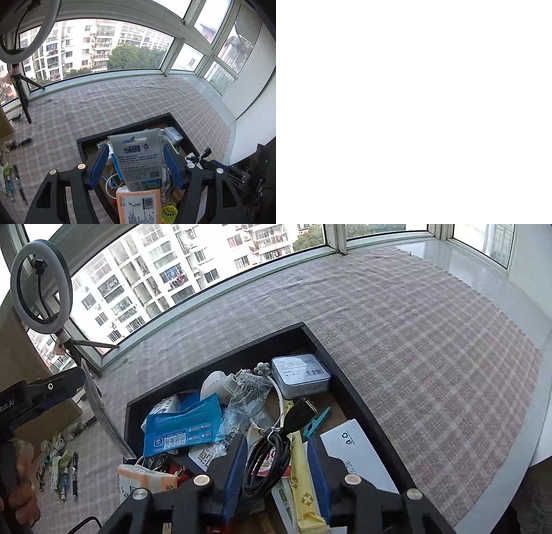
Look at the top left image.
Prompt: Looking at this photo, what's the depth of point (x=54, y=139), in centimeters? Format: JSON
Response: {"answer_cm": 25.3}

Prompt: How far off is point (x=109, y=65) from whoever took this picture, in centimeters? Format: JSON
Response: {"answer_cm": 49.1}

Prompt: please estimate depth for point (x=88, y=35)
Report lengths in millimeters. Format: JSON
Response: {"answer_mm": 307}

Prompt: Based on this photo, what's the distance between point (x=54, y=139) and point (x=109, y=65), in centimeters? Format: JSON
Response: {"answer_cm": 43.1}

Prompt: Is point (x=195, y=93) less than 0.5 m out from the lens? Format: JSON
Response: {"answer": false}

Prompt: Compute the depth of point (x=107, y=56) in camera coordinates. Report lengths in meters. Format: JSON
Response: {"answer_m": 0.445}

